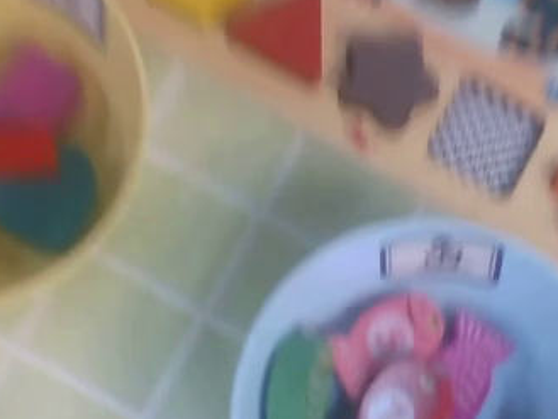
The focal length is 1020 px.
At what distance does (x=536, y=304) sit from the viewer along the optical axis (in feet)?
1.042

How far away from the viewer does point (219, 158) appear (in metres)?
0.358

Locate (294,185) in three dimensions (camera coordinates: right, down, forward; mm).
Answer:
(5, -8, 357)

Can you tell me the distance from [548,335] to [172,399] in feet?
0.405

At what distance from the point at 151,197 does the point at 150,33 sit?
5.8 cm

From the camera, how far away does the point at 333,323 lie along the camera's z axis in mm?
331

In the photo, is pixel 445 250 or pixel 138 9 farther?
pixel 138 9

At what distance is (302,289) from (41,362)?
92 millimetres

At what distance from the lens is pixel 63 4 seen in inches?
13.40

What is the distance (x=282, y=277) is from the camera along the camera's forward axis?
34.7 centimetres

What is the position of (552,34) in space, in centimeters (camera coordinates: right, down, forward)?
(9.8, -6.3, 37.1)

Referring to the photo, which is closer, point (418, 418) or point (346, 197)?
point (418, 418)

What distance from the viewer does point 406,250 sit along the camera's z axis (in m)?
0.316

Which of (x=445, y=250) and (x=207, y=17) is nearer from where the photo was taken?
(x=445, y=250)

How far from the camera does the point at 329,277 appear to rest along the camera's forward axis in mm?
314

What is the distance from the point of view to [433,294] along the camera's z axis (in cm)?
33.5

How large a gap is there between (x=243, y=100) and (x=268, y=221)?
0.145 feet

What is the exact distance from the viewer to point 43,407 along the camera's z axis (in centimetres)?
33.1

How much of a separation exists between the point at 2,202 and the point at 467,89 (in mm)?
162

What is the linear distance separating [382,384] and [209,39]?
13.6 cm

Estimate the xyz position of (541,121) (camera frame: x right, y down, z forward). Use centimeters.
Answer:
(9.3, -3.1, 36.3)
